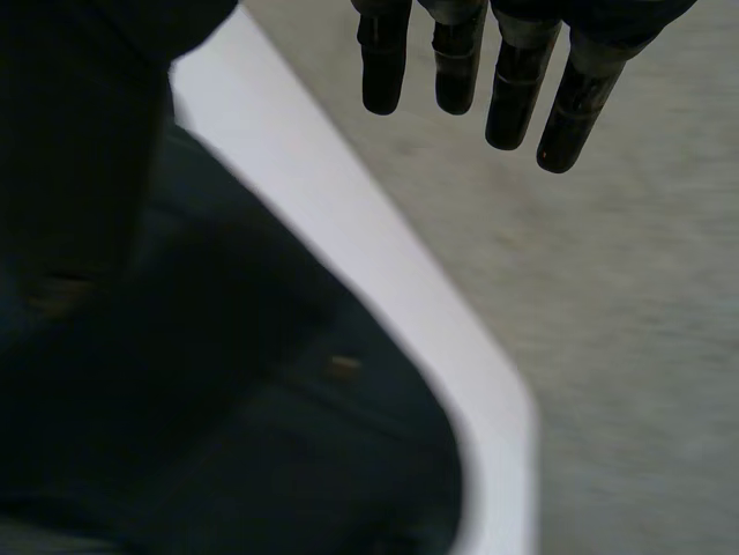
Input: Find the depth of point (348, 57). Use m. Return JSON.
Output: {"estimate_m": 0.668}
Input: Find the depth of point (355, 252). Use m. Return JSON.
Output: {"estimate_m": 0.532}
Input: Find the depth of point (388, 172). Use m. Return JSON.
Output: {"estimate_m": 0.703}
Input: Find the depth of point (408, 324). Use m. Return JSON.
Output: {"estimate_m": 0.535}
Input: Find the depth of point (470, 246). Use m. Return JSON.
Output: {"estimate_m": 0.695}
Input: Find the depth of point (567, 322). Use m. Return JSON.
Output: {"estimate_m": 0.679}
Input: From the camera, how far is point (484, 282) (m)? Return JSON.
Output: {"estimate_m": 0.705}
